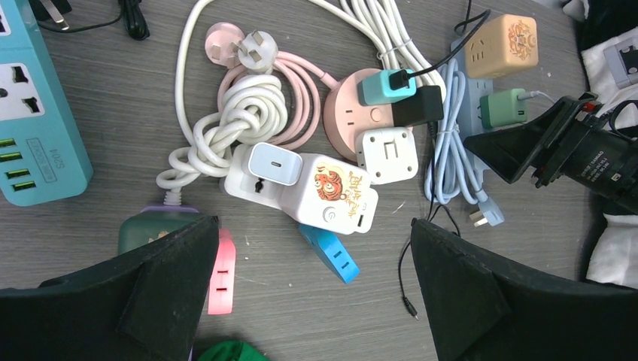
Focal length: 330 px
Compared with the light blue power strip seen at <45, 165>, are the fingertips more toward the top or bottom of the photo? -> The fingertips are nearer the bottom of the photo than the light blue power strip seen at <45, 165>.
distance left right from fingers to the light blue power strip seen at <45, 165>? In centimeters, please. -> That's 18.9 centimeters to the left.
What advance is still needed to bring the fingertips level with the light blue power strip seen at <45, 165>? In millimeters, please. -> Estimated 72 millimeters.
